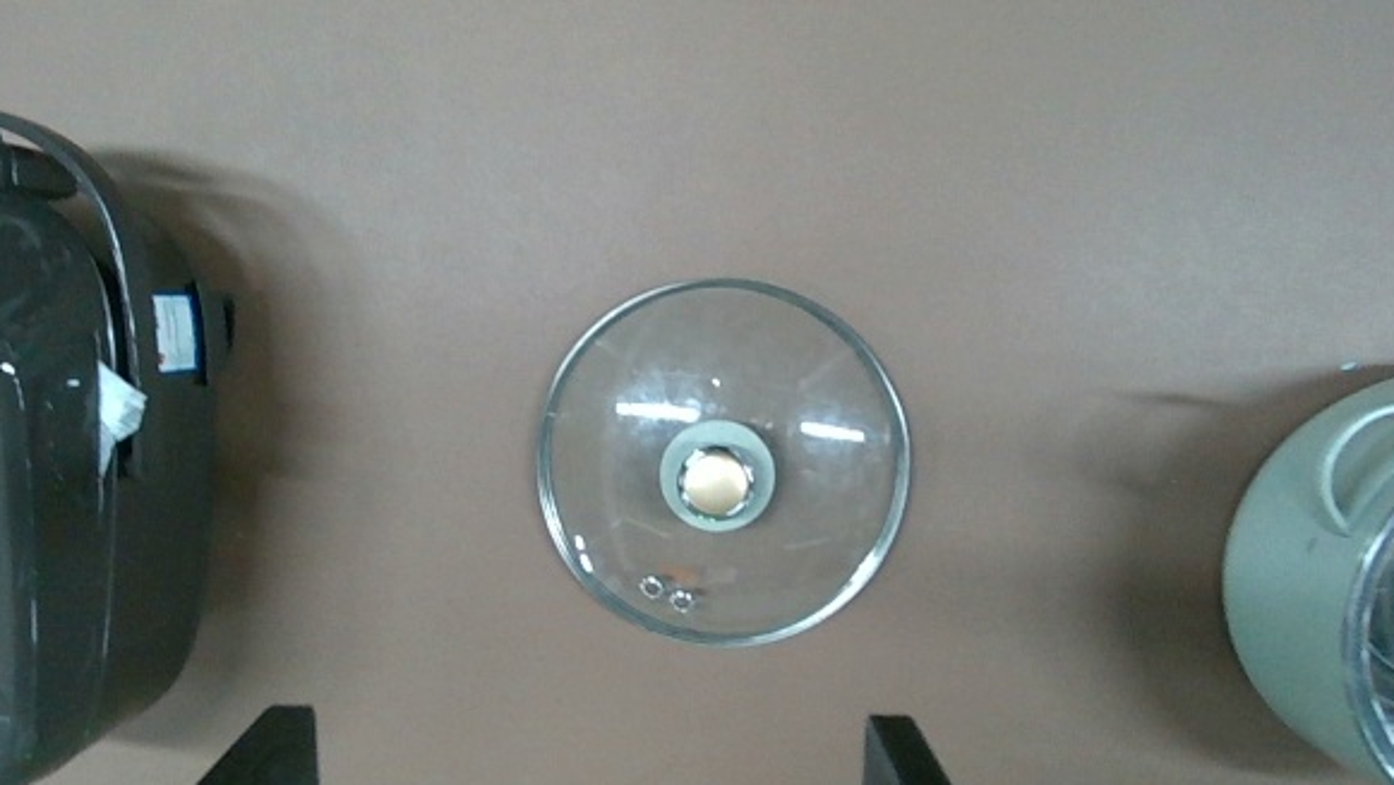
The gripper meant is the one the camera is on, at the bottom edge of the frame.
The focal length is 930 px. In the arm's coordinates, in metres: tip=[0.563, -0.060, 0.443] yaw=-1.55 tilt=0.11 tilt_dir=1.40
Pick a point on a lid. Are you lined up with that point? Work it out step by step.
Lid: at (725, 438)
Going straight down, the gripper lands at: (704, 473)
Gap right in the picture ~ 0.012 m
Gap up in the picture ~ 0.019 m
Picture right, in the arm's axes = (cos(yaw), sin(yaw)) = (cos(-1.55), sin(-1.55)) = (0.021, -1.000)
Picture up, in the arm's axes = (-sin(yaw), cos(yaw)) = (1.000, 0.021)
Move = gap right * picture right + gap up * picture up = 0.012 * (0.021, -1.000) + 0.019 * (1.000, 0.021) = (0.019, -0.012) m
New position = tip + move = (0.563, -0.060) + (0.019, -0.012) = (0.582, -0.072) m
Distance to move = sqrt(0.019**2 + (-0.012)**2) = 0.022 m
Lined up (within 0.02 m)? 0.022 >= 0.02, so no
